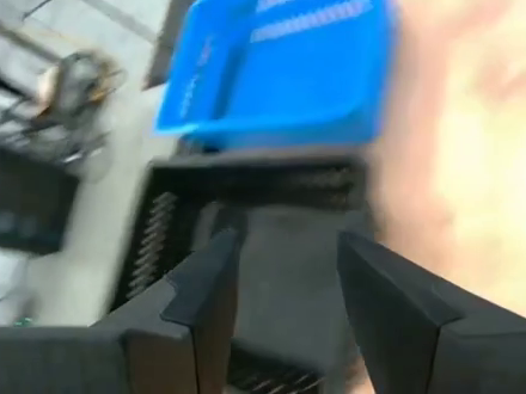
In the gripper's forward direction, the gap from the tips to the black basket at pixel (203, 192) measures 149 mm.
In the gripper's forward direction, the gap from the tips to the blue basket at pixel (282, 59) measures 203 mm.
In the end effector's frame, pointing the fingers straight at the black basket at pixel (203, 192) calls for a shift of 44 mm to the left and 41 mm down.
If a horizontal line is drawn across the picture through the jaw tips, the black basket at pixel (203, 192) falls above it.
